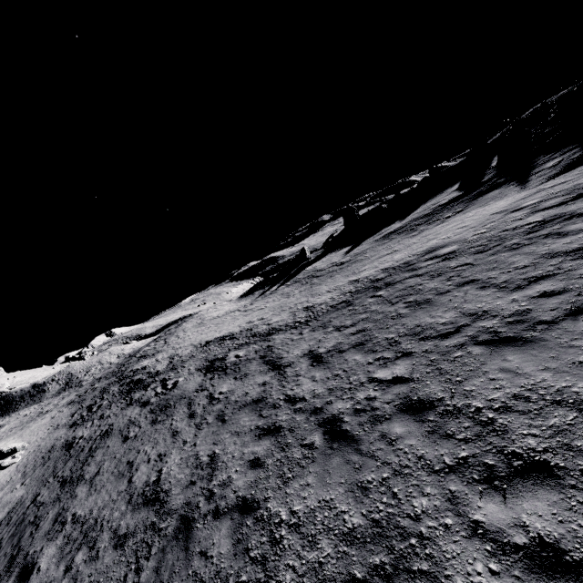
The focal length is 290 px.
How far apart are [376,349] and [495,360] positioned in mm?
3513

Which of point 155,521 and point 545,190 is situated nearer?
point 155,521

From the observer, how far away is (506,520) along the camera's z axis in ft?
11.7

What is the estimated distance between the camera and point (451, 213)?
2327 centimetres

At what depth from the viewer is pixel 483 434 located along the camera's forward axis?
15.5ft

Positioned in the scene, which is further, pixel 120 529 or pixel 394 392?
pixel 120 529

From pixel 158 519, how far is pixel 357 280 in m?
15.8

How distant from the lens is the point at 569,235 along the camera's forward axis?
905 centimetres

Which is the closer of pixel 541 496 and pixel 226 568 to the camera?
pixel 541 496

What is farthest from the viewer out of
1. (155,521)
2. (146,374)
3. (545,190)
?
(146,374)

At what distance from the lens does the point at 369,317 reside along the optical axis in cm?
1189

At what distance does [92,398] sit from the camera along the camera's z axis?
2366 cm

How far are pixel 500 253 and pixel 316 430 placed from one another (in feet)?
30.0

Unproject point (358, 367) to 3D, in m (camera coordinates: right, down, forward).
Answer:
(2.01, 2.28, 8.75)

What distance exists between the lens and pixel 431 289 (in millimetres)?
11070

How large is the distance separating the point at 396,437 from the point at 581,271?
6165 mm

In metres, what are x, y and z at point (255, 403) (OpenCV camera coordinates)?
(-1.26, 3.92, 10.24)

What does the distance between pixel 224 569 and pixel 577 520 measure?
533 cm

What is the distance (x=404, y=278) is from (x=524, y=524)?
453 inches

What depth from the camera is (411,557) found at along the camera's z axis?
377 centimetres

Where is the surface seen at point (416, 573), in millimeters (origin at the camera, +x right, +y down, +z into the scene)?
(1548, 3483, 3602)

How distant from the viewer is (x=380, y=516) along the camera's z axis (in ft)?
14.7

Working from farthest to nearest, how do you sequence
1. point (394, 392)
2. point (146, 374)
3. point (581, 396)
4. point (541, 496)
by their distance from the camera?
point (146, 374) > point (394, 392) > point (581, 396) > point (541, 496)
